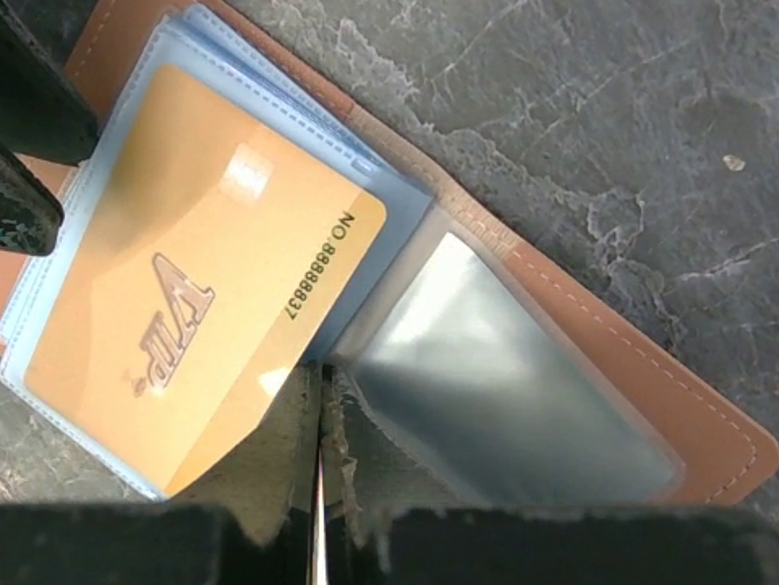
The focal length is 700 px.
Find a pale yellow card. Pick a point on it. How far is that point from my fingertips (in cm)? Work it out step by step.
Where the fingertips would meet: pixel (321, 378), depth ≈ 15.0 cm
Pale yellow card: pixel (234, 230), depth ≈ 14.0 cm
Ahead = object depth - fingertip depth = 14.0 - 15.0 = -1.0 cm
Right of the fingertips ≈ -1.7 cm
Down from the fingertips ≈ -3.0 cm
Straight-line distance = sqrt(ahead^2 + right^2 + down^2) = sqrt((-1.0)^2 + (-1.7)^2 + (-3.0)^2) = 3.6 cm
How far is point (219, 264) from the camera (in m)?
0.143
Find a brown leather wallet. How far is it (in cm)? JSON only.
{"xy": [719, 441], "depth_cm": 13.7}
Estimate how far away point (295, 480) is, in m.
0.085
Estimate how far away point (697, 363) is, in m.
0.137
